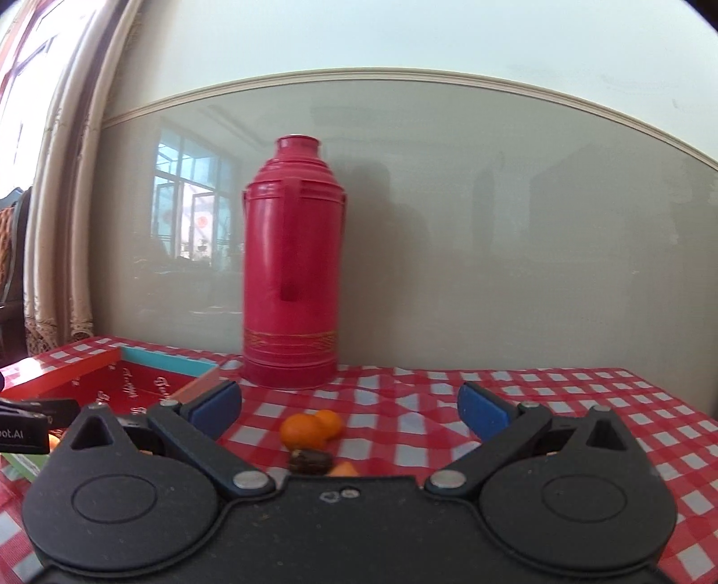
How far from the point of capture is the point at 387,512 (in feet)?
0.160

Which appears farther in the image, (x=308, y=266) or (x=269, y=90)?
(x=269, y=90)

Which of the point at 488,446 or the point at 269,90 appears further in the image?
the point at 269,90

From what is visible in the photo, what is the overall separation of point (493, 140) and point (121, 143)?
84.4 cm

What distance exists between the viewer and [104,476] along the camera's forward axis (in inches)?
1.81

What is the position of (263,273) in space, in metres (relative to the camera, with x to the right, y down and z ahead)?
(-0.118, -0.043, 0.441)

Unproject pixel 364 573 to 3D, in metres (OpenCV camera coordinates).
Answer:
(0.002, 0.037, 0.035)

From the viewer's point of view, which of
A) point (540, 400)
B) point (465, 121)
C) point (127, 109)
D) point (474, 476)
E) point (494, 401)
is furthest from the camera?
point (127, 109)

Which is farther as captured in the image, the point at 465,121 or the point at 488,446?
the point at 465,121

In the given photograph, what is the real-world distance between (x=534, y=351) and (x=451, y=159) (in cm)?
38.3

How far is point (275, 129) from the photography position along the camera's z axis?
0.568 metres

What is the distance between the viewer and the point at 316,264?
0.445 metres

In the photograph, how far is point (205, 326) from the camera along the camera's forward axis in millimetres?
628

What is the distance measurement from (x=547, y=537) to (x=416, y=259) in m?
0.549

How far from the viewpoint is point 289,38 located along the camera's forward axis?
21.58 inches

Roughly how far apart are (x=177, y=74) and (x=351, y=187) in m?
0.548

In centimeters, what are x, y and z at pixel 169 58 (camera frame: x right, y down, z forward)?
(-46.4, -63.2, 58.3)

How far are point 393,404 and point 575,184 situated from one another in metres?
0.531

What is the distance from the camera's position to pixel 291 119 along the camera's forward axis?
22.15 inches

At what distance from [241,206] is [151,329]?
33.9 cm

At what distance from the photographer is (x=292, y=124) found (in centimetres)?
56.4

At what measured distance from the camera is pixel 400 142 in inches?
21.45

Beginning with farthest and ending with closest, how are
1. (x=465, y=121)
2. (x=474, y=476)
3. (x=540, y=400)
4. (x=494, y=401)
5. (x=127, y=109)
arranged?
(x=127, y=109), (x=465, y=121), (x=540, y=400), (x=494, y=401), (x=474, y=476)
